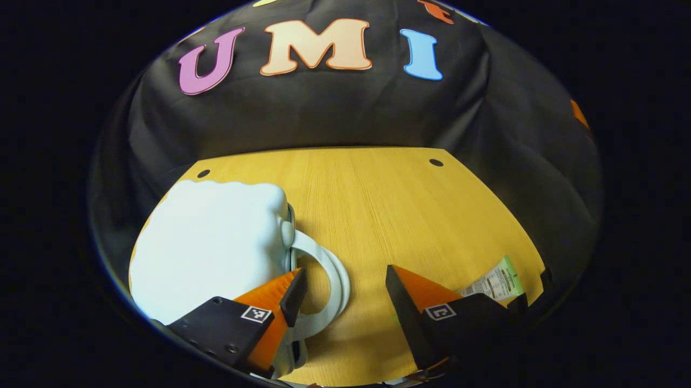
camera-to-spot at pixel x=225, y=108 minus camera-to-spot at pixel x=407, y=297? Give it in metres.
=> 0.326 meters
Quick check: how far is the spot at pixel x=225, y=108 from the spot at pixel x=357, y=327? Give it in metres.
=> 0.756 meters
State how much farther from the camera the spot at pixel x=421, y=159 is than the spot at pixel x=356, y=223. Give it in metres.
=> 0.231 meters
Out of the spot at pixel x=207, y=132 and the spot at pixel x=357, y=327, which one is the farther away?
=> the spot at pixel x=207, y=132
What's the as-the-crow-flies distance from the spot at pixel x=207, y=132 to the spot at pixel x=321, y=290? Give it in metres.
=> 0.713 meters
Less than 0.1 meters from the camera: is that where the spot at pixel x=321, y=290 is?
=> no
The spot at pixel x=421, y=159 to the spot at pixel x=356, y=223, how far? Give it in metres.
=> 0.410 meters
